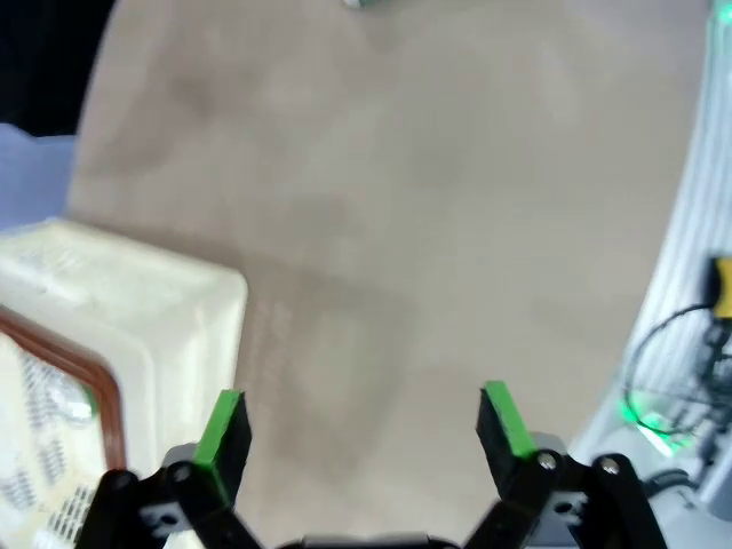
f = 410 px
depth reading for the spot at 642,201 (cm): 31.7
closer to camera (the spot at 118,38 vs the spot at 9,278): spot at 9,278
the spot at 287,230 z distance from camera (cm): 35.3
nearer of the spot at 169,319 and the spot at 451,464: spot at 169,319
the spot at 149,407 depth (cm): 21.0
